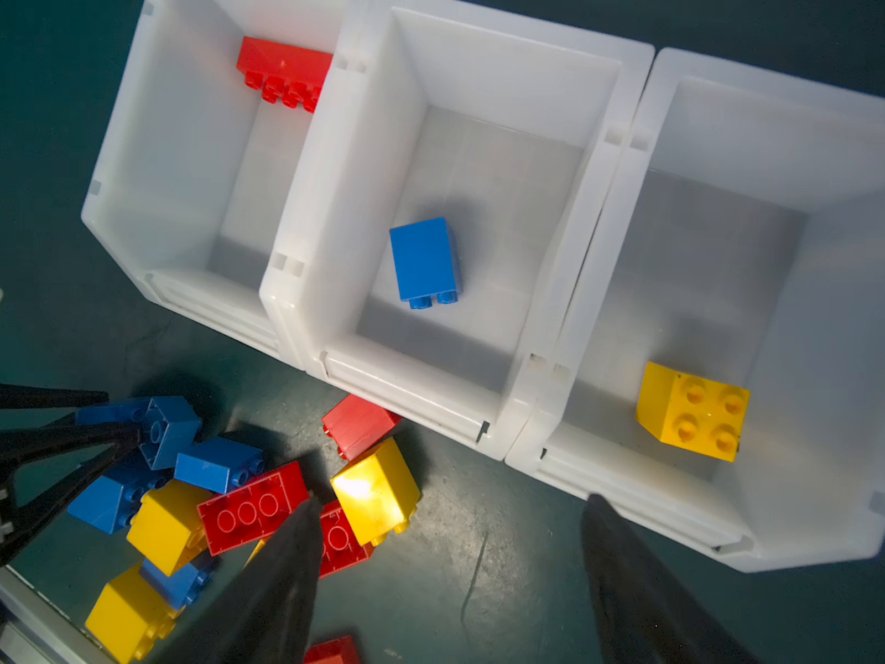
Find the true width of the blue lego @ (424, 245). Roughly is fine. roughly 3 centimeters
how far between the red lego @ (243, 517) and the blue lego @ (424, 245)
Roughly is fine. Roughly 20 centimeters.
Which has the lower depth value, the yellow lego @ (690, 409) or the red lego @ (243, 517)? I'd say the yellow lego.
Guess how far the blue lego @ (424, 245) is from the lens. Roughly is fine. Roughly 20 centimeters.
